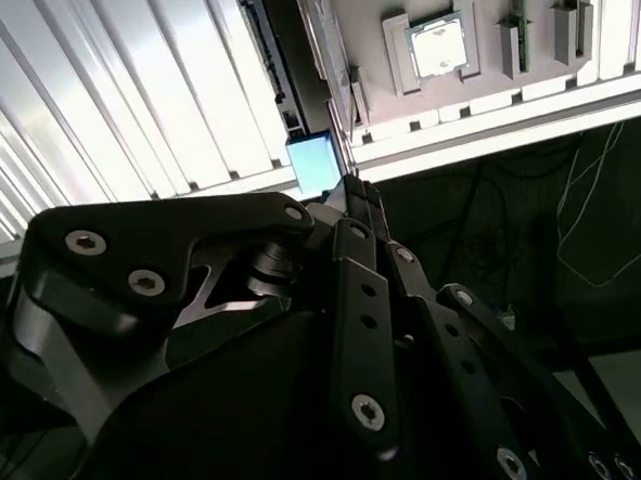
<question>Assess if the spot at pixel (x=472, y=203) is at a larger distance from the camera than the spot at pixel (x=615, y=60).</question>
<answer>Yes.</answer>
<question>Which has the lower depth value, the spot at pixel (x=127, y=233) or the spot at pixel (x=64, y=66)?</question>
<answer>The nearer one is the spot at pixel (x=127, y=233).</answer>
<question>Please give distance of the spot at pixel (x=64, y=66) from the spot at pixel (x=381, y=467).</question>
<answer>I'd say 378 millimeters.</answer>
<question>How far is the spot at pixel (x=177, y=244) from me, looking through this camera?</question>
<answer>The depth is 84 millimeters.</answer>
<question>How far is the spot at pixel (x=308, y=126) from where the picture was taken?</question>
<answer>About 188 millimeters.</answer>
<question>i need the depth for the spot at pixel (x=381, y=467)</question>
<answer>The depth is 61 millimeters.</answer>
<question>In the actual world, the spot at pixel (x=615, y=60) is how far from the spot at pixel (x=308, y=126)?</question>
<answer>It comes to 266 millimeters.</answer>
